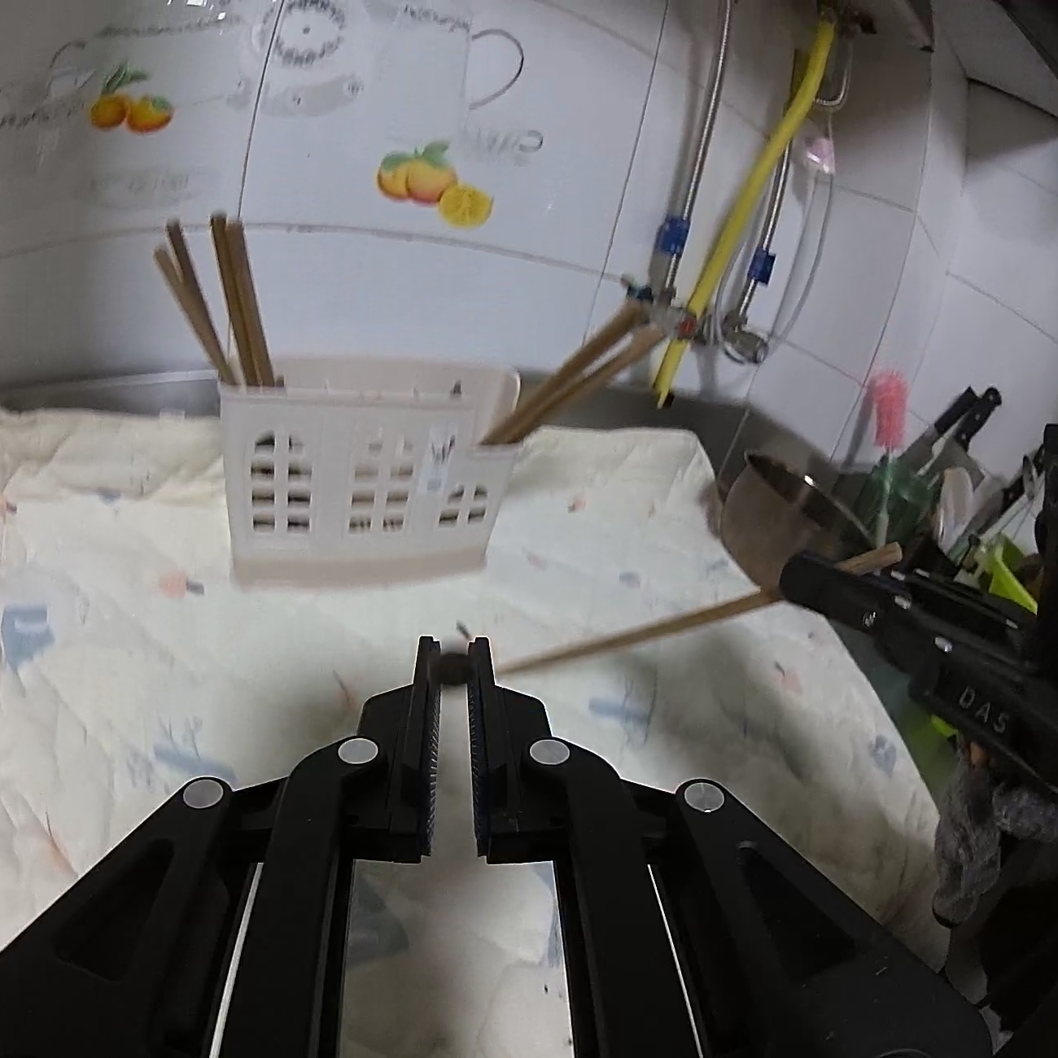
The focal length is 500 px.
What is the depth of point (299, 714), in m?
0.25
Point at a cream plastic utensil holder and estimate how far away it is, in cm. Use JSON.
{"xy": [357, 472], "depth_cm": 29.1}
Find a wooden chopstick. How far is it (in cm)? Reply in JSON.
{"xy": [628, 317], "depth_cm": 24.0}
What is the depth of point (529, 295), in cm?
41.7
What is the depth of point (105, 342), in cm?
29.5
